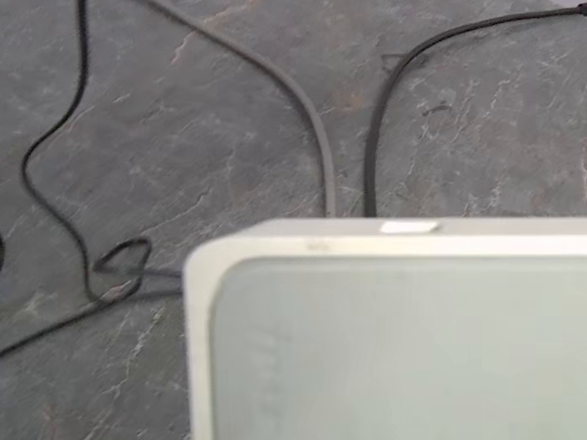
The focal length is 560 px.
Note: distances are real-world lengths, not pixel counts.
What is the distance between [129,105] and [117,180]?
0.225ft

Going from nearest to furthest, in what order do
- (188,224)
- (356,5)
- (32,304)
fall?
(32,304) < (188,224) < (356,5)

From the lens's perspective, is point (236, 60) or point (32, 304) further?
point (236, 60)

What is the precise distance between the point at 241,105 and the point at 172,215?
0.346ft

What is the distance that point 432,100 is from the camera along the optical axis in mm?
415

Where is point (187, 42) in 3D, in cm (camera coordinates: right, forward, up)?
(-7.3, 45.7, 12.4)

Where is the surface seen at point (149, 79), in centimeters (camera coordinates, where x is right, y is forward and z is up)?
(-9.1, 42.1, 9.0)

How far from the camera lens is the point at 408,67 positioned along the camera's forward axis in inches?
17.60

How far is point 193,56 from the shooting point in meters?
0.442

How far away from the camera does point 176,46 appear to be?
45.3 centimetres

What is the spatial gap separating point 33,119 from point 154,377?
0.638 feet

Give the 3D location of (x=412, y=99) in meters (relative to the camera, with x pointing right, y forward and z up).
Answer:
(0.091, 0.416, 0.085)

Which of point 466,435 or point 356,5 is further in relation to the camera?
point 356,5

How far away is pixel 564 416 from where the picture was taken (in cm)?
6.6

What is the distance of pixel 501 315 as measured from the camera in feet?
0.218

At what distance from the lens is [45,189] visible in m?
0.343

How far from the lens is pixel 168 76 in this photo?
0.425 metres

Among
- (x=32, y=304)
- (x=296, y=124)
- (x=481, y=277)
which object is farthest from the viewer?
(x=296, y=124)

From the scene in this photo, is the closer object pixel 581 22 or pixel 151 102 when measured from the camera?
pixel 151 102

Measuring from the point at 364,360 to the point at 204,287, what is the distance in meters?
0.022

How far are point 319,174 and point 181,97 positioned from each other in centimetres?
11.3

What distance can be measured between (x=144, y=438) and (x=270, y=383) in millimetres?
187

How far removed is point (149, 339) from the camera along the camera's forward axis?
27.6 centimetres
